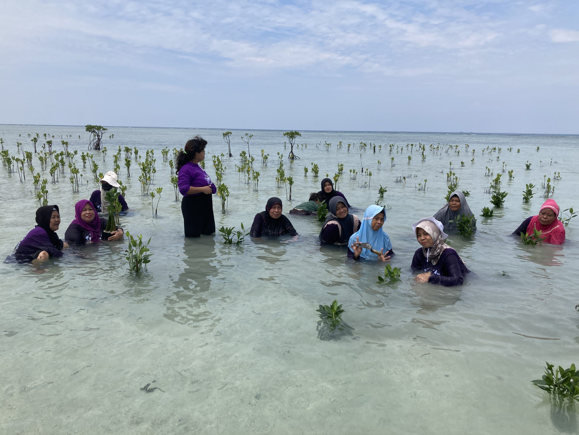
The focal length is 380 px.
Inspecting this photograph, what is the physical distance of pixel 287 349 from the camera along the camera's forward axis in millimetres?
3254

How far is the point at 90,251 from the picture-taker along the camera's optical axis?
5809mm

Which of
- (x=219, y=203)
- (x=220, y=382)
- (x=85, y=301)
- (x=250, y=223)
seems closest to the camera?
(x=220, y=382)

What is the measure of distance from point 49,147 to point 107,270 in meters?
18.8

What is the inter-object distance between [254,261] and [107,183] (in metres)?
4.31

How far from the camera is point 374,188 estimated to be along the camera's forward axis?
42.6 feet

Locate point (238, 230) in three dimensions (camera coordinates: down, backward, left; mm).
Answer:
(240, -6961, 929)

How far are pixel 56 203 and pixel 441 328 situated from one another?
938 cm

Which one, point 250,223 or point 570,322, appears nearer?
point 570,322

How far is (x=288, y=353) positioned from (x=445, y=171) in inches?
649

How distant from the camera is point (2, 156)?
14.1 meters

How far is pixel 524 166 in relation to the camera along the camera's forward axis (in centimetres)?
1998

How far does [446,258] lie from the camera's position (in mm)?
4578

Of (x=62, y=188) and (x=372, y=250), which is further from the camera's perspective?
(x=62, y=188)

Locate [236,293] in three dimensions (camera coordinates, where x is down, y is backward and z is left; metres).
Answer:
(0.88, -4.43, 0.61)

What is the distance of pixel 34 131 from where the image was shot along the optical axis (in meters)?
65.4

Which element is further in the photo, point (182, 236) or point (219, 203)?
point (219, 203)

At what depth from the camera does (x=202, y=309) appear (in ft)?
13.0

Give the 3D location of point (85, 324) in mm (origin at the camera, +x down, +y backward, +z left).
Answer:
(997, -3596, 1907)

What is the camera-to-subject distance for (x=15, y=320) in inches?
143

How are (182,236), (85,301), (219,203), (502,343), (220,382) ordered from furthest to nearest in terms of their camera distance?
(219,203)
(182,236)
(85,301)
(502,343)
(220,382)

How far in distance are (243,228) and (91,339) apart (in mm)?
3323

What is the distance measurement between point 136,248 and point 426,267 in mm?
3710
